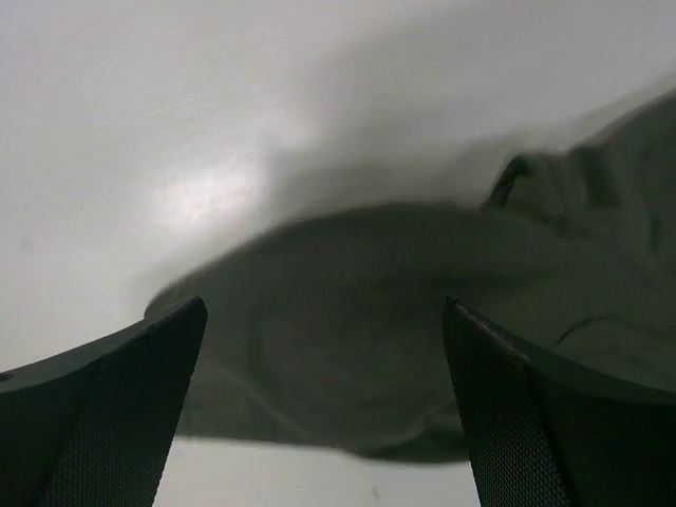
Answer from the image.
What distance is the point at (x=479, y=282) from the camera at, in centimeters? 24.6cm
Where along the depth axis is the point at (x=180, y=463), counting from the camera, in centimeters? 29.6cm
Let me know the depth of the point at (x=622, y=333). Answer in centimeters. 25.7cm
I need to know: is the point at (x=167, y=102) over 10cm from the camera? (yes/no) yes
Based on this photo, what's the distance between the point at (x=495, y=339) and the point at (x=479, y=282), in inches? 5.9in
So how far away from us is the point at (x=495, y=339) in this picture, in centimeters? 10.2cm
